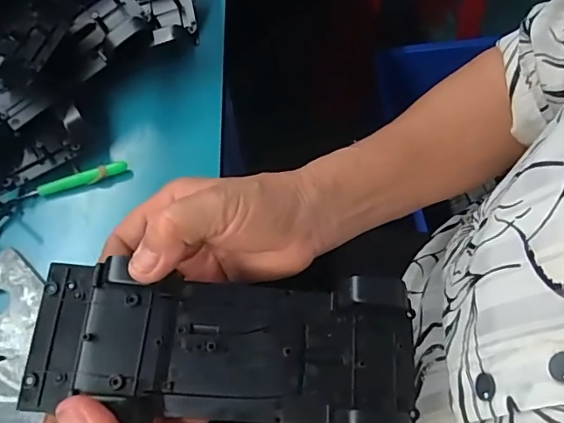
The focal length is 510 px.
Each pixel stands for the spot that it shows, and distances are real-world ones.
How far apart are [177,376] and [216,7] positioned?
0.33 m

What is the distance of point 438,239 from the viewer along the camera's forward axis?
0.43m

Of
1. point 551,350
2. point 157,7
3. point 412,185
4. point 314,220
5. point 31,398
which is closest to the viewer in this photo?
point 551,350

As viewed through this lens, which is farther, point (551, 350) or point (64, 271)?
point (64, 271)

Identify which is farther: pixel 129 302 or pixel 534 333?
pixel 129 302

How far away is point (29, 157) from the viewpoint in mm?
381

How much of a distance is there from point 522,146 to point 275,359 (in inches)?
9.20

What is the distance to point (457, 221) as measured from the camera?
1.416 feet

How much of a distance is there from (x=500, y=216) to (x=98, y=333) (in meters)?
0.21

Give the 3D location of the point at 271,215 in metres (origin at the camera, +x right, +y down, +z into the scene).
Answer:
(-0.005, 0.002, 0.280)

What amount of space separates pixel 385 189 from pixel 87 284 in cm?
18.4

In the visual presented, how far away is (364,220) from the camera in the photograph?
1.074ft

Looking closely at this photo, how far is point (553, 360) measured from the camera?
0.702 ft

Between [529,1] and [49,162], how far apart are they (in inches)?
60.31

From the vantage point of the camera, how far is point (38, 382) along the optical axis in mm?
261

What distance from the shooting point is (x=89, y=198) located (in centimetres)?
38.5

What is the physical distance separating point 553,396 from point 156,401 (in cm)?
18.2

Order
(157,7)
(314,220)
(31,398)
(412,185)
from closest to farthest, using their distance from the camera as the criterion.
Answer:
(31,398) → (314,220) → (412,185) → (157,7)

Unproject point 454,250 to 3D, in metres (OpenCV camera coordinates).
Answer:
(0.113, 0.025, 0.331)

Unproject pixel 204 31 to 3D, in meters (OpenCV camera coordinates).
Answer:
(-0.067, -0.155, 0.442)

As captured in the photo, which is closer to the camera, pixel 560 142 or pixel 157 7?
pixel 560 142

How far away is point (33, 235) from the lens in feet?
1.26

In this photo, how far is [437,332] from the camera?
1.260 feet
